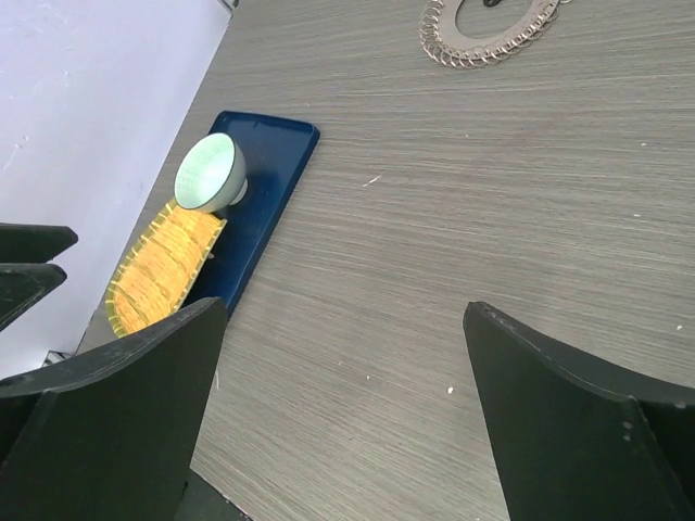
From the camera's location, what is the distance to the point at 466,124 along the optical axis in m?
0.438

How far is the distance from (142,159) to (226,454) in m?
0.540

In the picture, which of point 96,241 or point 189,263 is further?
point 96,241

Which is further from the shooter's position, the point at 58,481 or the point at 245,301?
the point at 245,301

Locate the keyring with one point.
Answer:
(478, 54)

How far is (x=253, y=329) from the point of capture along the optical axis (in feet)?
1.616

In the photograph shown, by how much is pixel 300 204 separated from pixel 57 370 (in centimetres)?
44.5

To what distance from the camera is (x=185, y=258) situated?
0.576m

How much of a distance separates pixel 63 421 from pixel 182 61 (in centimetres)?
84.0

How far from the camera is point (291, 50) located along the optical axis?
24.97 inches

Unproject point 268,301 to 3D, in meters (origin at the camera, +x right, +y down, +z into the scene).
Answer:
(-0.093, 0.048, 0.495)

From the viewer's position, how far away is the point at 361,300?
433mm

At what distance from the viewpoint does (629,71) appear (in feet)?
1.215

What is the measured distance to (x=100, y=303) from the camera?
2.429ft

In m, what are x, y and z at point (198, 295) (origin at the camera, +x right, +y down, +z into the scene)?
(-0.197, 0.047, 0.554)

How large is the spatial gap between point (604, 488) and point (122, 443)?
0.296 ft

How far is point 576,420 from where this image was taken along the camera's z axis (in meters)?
0.077

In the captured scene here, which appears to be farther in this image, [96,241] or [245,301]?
[96,241]
